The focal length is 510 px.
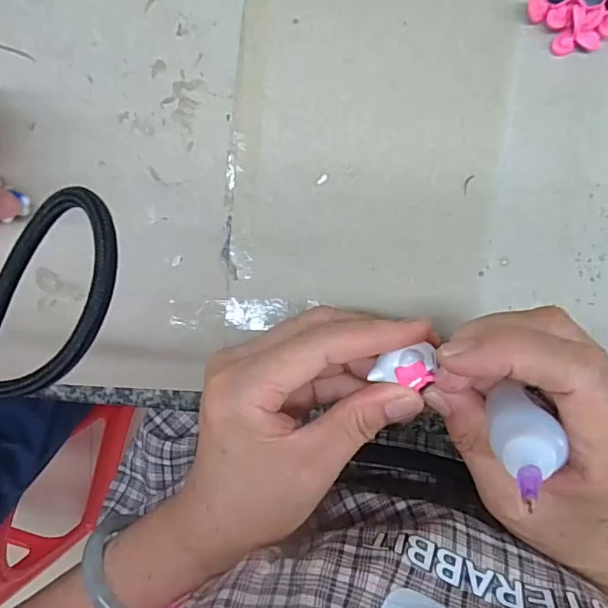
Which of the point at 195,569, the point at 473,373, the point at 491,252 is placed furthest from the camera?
the point at 491,252

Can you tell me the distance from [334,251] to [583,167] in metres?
0.127

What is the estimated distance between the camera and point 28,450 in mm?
475

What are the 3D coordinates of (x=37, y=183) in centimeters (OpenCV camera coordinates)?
(-14.2, -6.2, 26.9)

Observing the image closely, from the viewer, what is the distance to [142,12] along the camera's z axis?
0.269 metres

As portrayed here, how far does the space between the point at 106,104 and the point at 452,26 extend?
175 millimetres

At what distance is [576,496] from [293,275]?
0.522 feet

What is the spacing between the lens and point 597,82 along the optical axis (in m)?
0.267

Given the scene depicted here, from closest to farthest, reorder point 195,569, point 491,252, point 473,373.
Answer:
point 473,373 < point 195,569 < point 491,252

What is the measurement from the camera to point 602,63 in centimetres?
26.7

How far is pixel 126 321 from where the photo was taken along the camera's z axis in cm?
27.6

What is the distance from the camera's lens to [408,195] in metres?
0.269

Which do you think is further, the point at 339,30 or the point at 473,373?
the point at 339,30

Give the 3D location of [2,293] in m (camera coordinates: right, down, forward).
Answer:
(-0.089, -0.003, 0.145)

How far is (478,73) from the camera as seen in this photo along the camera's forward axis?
265 millimetres

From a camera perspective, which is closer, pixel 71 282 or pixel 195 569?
pixel 195 569

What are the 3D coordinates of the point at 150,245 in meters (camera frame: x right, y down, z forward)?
(-0.083, -0.029, 0.273)

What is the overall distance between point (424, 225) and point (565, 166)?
0.238 feet

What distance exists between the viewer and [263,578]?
18.6 centimetres

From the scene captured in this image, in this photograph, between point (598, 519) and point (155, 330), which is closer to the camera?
point (598, 519)

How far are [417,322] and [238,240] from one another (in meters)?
0.110

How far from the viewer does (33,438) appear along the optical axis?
0.475 m

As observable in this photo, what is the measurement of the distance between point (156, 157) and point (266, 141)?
0.190 feet
